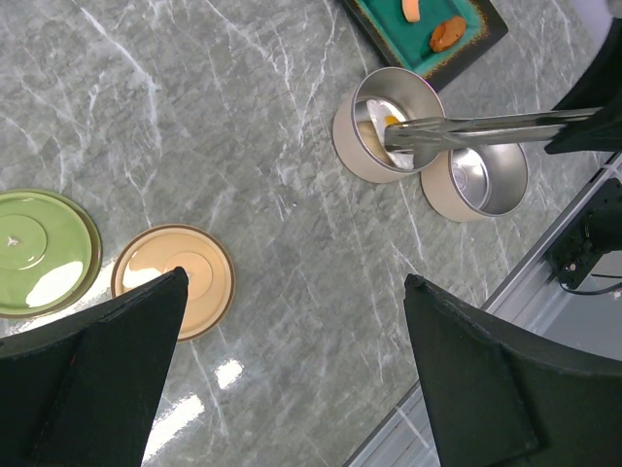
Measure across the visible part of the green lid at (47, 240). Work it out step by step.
Actual span ≈ 10.3 cm
Opposite edges: (47, 194), (47, 310)
Span in the image = 310 - 194 = 116 px
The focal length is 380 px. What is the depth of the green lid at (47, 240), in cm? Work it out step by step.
Distance = focal length · actual span / span in the image = 380 · 10.3 / 116 = 33.7 cm
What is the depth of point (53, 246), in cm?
33.3
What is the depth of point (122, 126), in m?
0.372
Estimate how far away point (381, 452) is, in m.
0.428
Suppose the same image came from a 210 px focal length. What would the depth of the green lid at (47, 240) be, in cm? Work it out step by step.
Distance = focal length · actual span / span in the image = 210 · 10.3 / 116 = 18.6 cm
